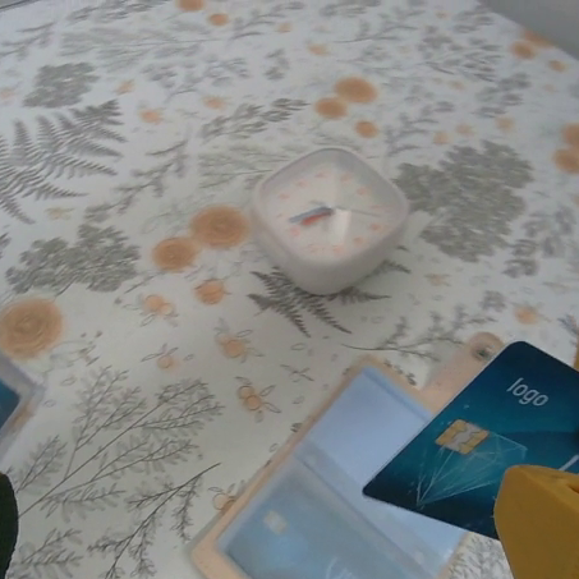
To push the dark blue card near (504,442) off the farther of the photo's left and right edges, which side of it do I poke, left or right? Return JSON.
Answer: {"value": "right"}
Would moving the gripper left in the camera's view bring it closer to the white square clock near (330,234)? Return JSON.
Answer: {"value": "no"}
